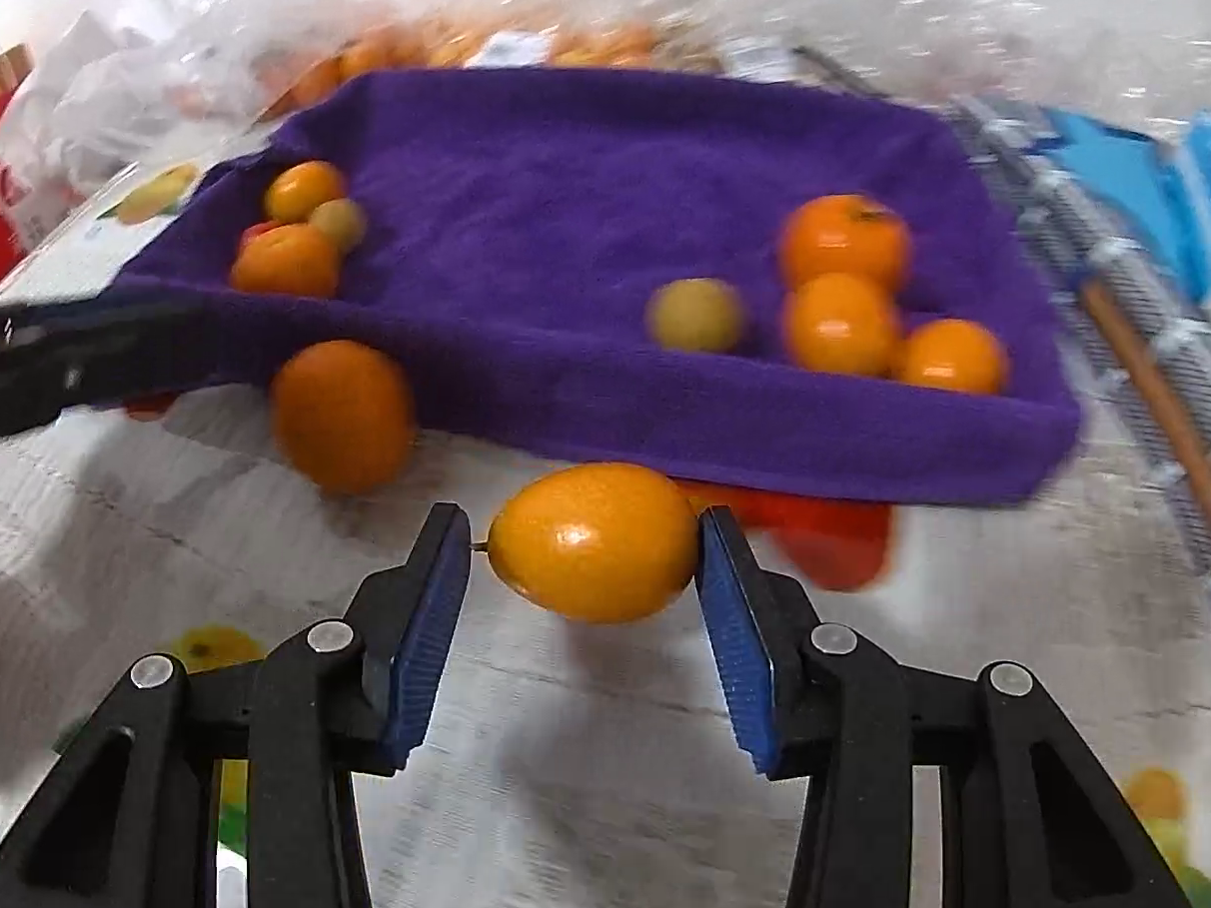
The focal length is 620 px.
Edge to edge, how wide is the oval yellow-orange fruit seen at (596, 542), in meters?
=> Side to side, the width of the oval yellow-orange fruit seen at (596, 542) is about 0.039 m.
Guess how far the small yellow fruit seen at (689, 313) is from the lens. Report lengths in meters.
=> From the viewpoint of this photo, the small yellow fruit seen at (689, 313) is 0.176 m away.
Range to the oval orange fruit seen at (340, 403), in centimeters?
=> Looking through the camera, the oval orange fruit seen at (340, 403) is about 14.8 cm away.
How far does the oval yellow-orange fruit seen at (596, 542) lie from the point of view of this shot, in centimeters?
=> Seen from the camera, the oval yellow-orange fruit seen at (596, 542) lies at a depth of 10.3 cm.
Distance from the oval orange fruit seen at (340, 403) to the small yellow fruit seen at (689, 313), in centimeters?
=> The distance from the small yellow fruit seen at (689, 313) to the oval orange fruit seen at (340, 403) is 10.0 cm.
